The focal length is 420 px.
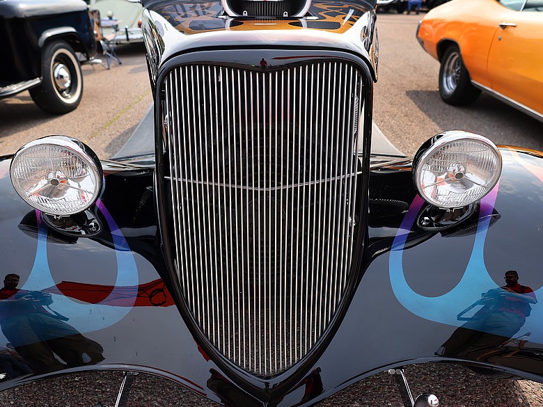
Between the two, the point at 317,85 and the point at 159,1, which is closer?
the point at 317,85

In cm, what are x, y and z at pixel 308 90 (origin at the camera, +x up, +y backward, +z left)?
(37, -136, -12)

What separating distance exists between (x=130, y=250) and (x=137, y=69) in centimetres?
748

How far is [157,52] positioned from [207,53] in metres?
0.90

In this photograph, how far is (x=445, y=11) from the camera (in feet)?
18.5

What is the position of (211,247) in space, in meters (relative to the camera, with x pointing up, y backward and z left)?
(-0.16, -1.57, 0.23)

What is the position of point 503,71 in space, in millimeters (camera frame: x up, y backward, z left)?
(1415, -4500, -2470)

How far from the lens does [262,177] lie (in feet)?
4.72

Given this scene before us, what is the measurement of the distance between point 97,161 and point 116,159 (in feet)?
2.80

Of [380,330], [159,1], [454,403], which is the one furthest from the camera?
[159,1]

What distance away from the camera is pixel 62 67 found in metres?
5.46

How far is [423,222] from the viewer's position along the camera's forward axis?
1.75m

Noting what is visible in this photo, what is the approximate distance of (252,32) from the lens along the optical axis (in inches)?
56.1

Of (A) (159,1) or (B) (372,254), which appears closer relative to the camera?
(B) (372,254)

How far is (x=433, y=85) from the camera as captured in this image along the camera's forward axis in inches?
269

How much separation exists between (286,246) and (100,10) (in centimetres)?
1020

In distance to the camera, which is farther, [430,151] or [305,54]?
[430,151]

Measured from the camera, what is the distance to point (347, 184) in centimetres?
156

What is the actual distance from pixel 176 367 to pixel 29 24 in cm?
466

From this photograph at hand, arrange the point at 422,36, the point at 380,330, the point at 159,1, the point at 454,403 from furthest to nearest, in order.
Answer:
the point at 422,36 > the point at 159,1 > the point at 454,403 > the point at 380,330

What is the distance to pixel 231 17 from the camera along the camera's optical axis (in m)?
1.88

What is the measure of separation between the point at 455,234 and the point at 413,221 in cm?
16

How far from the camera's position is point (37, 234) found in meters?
1.61
